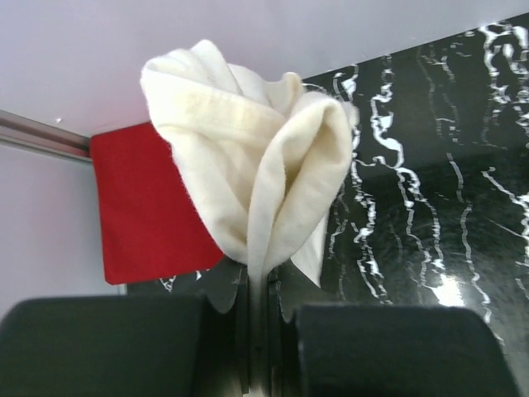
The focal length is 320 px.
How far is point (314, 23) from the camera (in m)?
0.31
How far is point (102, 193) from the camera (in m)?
0.46
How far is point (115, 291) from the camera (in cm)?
46.3
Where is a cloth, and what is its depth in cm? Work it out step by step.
Pixel: (154, 236)
Edge pixels: (141, 125), (165, 276)
Size in the image = √((165 − 141)² + (276 − 125)²) = 153 px
Physical size ≈ 21.2 cm
Distance from the camera = focal length × physical size ÷ size in the image = 320 × 21.2 ÷ 153 = 44.3 cm
